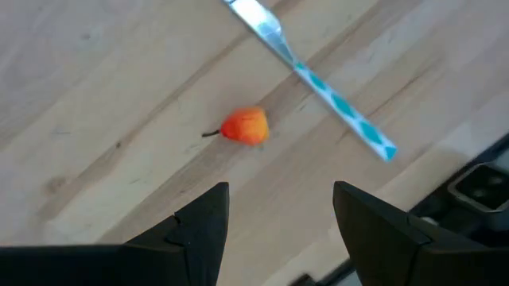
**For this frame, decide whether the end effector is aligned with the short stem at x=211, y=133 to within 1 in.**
no

